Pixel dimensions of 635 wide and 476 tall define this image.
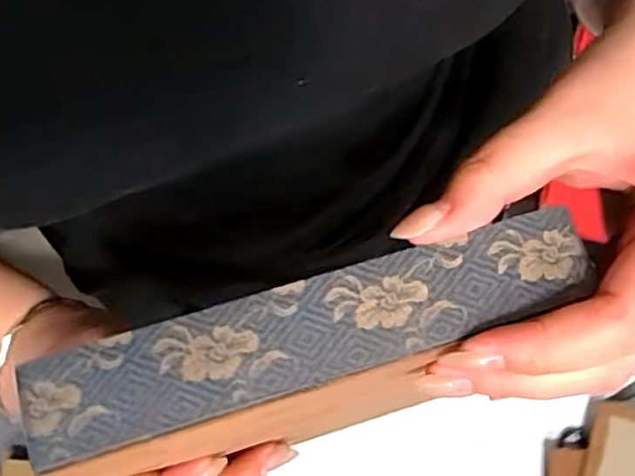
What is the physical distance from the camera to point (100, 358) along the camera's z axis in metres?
0.193

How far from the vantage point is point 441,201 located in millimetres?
199

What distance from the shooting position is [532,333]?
17.9 centimetres

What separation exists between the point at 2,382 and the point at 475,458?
1.683ft

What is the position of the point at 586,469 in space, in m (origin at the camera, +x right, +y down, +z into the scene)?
(0.276, 0.237, 0.656)

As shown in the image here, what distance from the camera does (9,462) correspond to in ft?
2.287

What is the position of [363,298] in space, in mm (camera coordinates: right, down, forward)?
(14, 18, 195)

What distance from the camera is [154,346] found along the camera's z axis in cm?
19.3

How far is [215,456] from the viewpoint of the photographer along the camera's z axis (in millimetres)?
266

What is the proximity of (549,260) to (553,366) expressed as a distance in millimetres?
35

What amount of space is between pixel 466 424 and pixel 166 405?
1.906 ft

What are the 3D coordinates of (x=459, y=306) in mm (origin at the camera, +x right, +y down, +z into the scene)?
(42, 20, 194)

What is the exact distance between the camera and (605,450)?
660 mm

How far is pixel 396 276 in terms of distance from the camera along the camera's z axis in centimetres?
19.8

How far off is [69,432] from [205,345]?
43 millimetres

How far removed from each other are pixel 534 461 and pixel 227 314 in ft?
1.955

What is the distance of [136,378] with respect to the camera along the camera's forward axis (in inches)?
7.50
